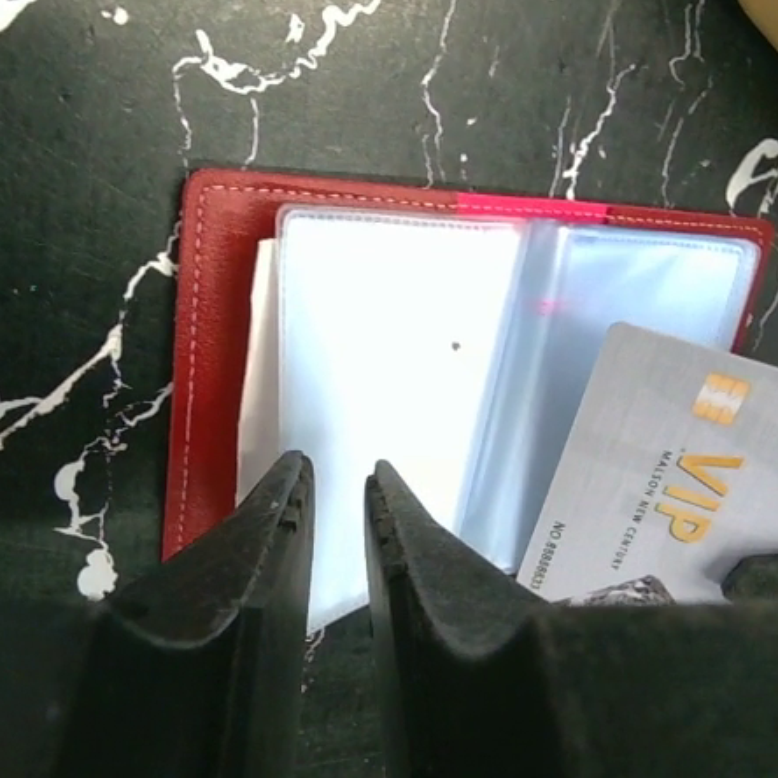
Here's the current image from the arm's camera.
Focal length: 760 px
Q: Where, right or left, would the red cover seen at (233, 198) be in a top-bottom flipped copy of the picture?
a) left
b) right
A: a
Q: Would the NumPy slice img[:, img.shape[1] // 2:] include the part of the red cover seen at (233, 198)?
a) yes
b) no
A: b
